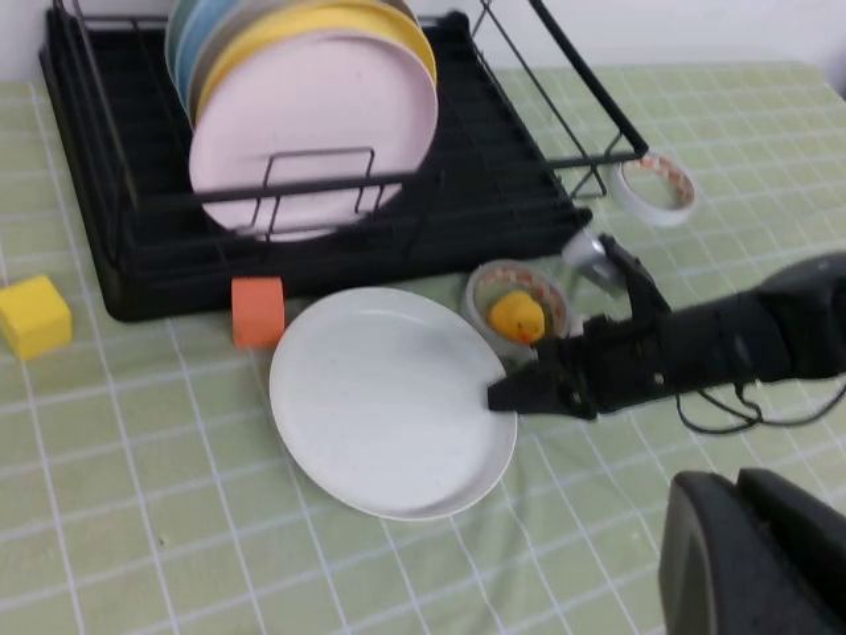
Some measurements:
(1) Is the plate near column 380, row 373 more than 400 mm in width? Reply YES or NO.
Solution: NO
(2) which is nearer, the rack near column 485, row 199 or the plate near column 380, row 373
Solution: That's the plate.
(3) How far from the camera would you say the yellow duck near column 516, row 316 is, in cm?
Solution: About 66.9 cm.
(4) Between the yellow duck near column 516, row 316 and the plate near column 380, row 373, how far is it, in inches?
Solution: Around 5.0 in, point to point.
